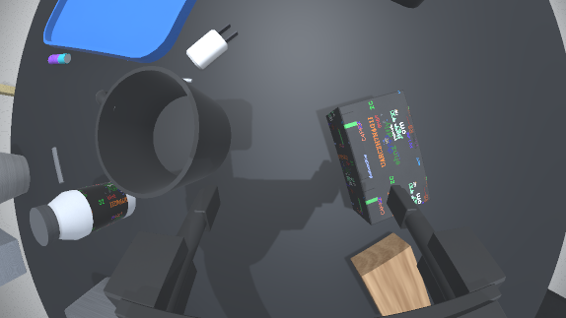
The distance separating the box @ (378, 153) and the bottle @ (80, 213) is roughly ten inches.
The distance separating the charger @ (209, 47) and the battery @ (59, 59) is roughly ten inches.
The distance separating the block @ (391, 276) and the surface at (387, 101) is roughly six inches.
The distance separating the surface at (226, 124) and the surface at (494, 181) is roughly thirteen inches.
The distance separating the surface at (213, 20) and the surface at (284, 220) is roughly nine inches.
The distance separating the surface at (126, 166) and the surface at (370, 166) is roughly seven inches.
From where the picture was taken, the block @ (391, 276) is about seven inches away.
